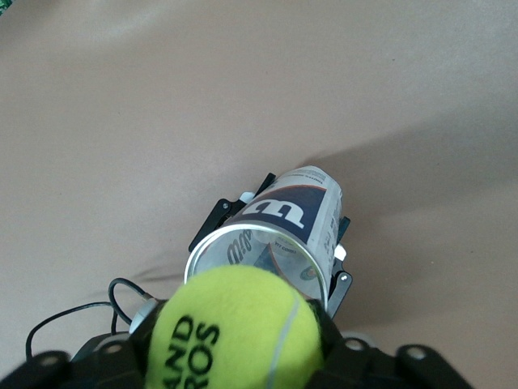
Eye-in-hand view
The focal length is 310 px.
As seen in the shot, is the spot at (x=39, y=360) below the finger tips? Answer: Yes.
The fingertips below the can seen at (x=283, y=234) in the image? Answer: Yes.
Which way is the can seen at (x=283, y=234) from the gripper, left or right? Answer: Right.
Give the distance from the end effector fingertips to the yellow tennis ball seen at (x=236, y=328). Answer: About 58 mm.
